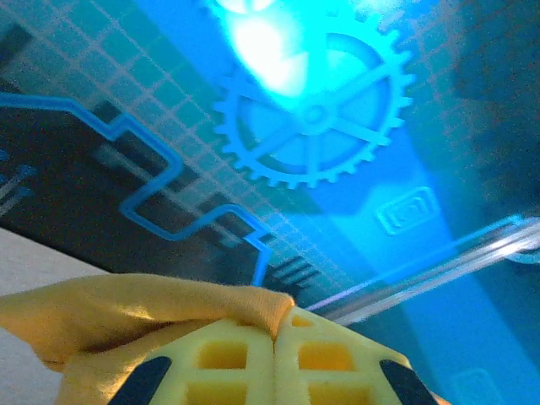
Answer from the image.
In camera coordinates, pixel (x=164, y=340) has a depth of 96 millimeters.
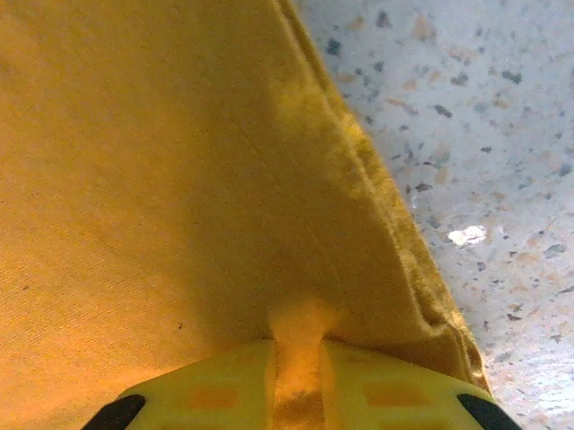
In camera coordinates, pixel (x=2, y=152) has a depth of 72 millimeters.
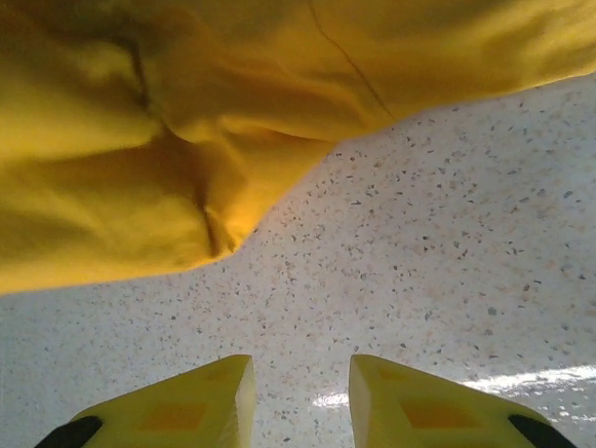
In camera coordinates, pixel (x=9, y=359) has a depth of 403 millimeters.
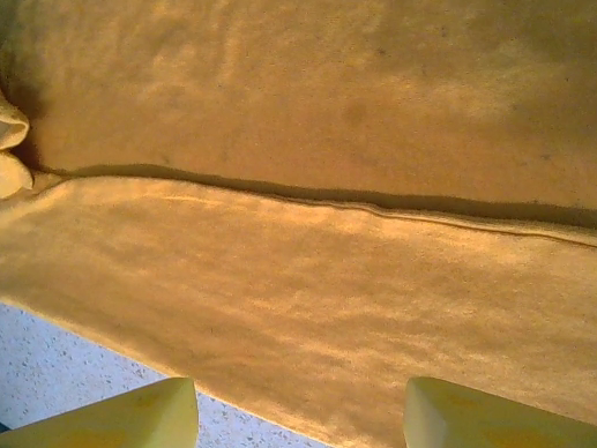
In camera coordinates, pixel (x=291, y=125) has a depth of 179 millimeters.
